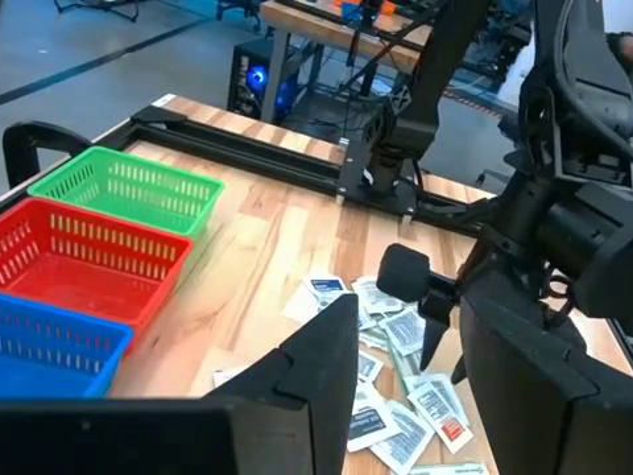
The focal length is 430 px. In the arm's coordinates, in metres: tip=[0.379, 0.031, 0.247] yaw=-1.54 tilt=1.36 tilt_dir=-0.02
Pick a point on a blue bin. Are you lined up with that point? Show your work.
Blue bin: at (32, 351)
Spot straight below the gripper: below the picture
Gap right in the picture ≈ -0.222 m
Gap up in the picture ≈ 0.142 m
Picture right, in the arm's axes = (cos(yaw), sin(yaw)) = (cos(-1.54), sin(-1.54)) = (0.031, -1.000)
Picture up, in the arm's axes = (-sin(yaw), cos(yaw)) = (1.000, 0.031)
Move = gap right * picture right + gap up * picture up = -0.222 * (0.031, -1.000) + 0.142 * (1.000, 0.031) = (0.135, 0.226) m
Goal = tip + move = (0.379, 0.031) + (0.135, 0.226) = (0.514, 0.257) m
Length of the move = sqrt(0.135^2 + 0.226^2) = 0.263 m
Lined up (within 0.02 m)? 0.263 >= 0.02, so no
